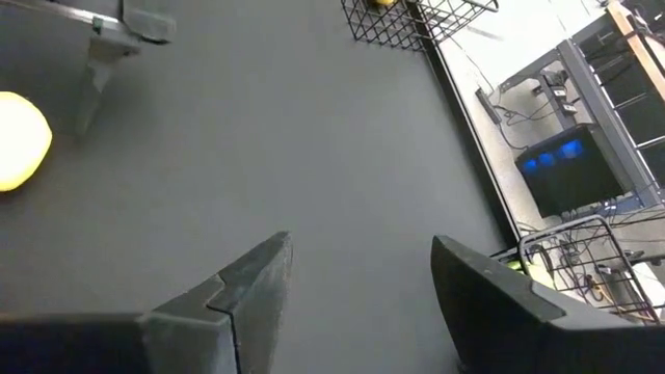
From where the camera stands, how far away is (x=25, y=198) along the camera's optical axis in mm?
230

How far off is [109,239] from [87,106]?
96 millimetres

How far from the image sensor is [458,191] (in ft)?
1.611

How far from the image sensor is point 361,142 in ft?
1.384

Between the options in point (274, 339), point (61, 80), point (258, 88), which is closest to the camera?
point (274, 339)

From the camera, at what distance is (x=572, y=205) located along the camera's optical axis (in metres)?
2.181

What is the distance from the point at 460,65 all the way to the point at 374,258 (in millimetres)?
2566

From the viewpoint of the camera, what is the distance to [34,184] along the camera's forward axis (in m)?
0.235

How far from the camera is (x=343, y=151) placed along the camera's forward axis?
401mm

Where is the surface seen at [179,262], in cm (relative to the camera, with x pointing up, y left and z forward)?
(-5.8, 12.3, 26.5)

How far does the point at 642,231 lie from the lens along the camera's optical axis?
8.714 ft

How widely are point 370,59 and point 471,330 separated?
1.543 ft

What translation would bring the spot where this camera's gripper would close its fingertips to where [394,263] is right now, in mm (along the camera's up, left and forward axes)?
(-65, -56, 270)

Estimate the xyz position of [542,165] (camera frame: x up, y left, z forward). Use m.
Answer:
(0.158, -1.421, 2.294)

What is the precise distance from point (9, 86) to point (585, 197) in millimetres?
2612

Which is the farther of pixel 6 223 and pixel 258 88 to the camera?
pixel 258 88

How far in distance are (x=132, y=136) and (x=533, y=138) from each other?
302.9cm

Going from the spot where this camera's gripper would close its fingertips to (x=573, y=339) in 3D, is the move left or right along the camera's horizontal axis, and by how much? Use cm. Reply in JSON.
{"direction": "right", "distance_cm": 2.7}

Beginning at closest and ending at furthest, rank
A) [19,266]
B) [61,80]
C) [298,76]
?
1. [19,266]
2. [61,80]
3. [298,76]

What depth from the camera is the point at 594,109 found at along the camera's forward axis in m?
2.311

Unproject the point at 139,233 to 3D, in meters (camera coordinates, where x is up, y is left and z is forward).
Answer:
(-0.034, 0.150, 0.258)

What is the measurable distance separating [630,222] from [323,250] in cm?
328.3

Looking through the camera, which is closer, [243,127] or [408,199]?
[243,127]

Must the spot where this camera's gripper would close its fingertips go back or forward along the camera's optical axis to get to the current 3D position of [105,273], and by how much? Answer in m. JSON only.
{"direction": "forward", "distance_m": 0.129}

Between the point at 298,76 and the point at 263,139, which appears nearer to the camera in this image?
the point at 263,139

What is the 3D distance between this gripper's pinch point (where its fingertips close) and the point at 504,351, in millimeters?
49

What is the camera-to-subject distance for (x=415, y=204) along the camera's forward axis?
0.433 metres
